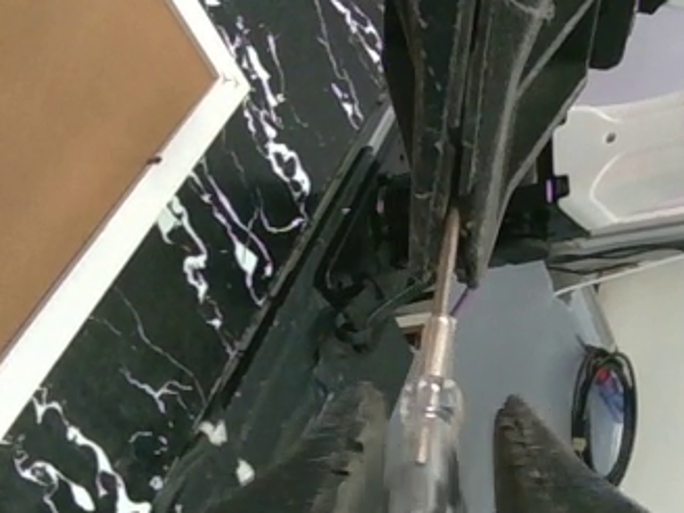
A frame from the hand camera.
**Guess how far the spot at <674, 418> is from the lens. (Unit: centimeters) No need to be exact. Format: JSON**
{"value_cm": 276}

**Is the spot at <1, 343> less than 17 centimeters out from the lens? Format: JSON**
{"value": false}

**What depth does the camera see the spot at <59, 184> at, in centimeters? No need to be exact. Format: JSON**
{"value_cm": 38}

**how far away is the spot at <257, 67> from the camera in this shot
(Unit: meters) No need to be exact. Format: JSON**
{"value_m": 0.55}

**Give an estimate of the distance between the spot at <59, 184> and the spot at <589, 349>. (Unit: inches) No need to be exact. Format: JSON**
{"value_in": 29}

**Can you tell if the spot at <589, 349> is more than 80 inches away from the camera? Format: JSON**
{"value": false}

